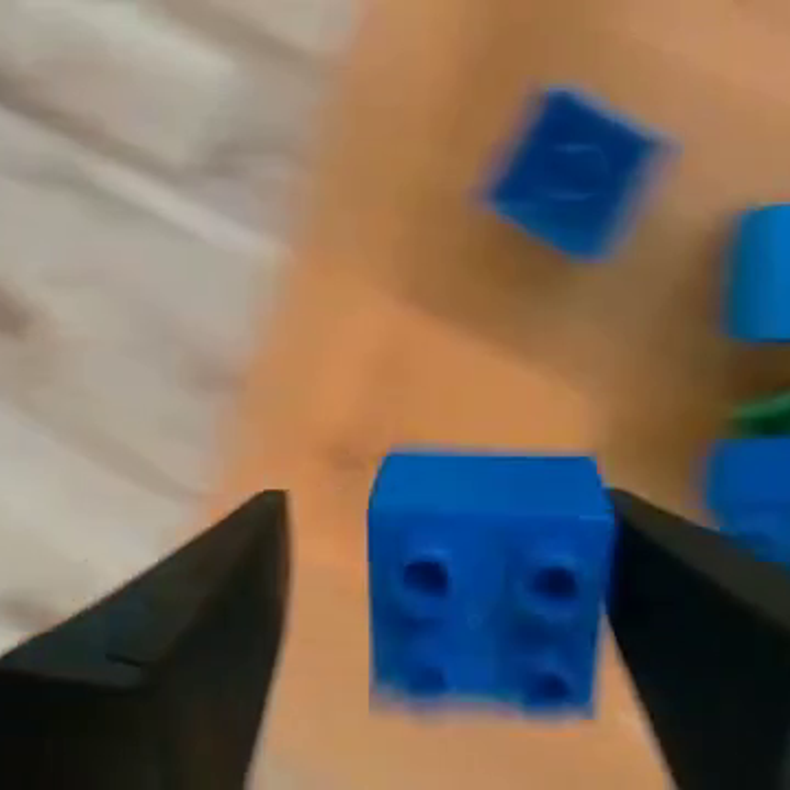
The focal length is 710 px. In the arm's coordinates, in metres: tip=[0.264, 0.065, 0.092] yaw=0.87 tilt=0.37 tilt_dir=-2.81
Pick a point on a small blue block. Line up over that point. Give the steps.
Small blue block: at (492, 529)
Where the gripper would land: (451, 519)
Error right in the image ≈ 0.009 m
Error up in the image ≈ 0.005 m
Image right, in the arm's axes = (cos(yaw), sin(yaw)) = (cos(0.87), sin(0.87)) = (0.645, 0.764)
Image up, in the arm's axes = (-sin(yaw), cos(yaw)) = (-0.764, 0.645)
Move = error right × image right + error up × image up = 0.009 × (0.645, 0.764) + 0.005 × (-0.764, 0.645) = (0.002, 0.010) m
Target = tip + move = (0.264, 0.065) + (0.002, 0.010) = (0.266, 0.075) m
Distance to move = √(0.002² + 0.010²) = 0.010 m
Lined up before the move (within 0.02 m)? 0.010 < 0.02, so yes
